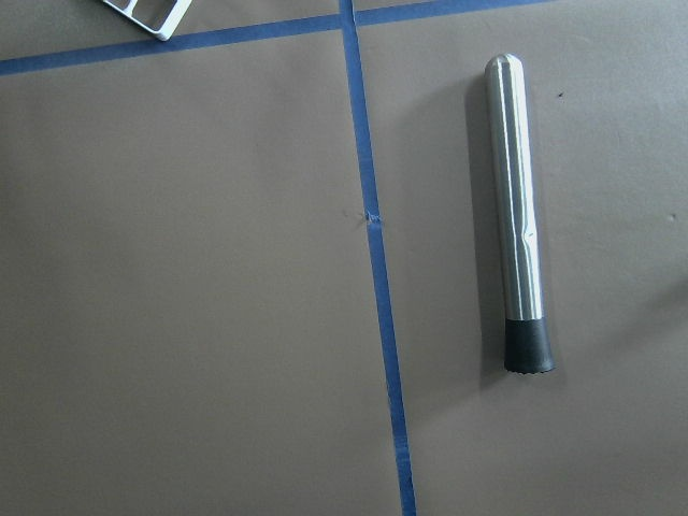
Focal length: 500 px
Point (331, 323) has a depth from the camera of 35.0 cm.
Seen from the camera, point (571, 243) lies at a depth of 34.7 cm.
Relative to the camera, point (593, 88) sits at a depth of 33.8 cm.
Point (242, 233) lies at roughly 34.5 cm from the camera.
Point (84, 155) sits 34.0 cm from the camera.
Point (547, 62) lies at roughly 33.7 cm from the camera.
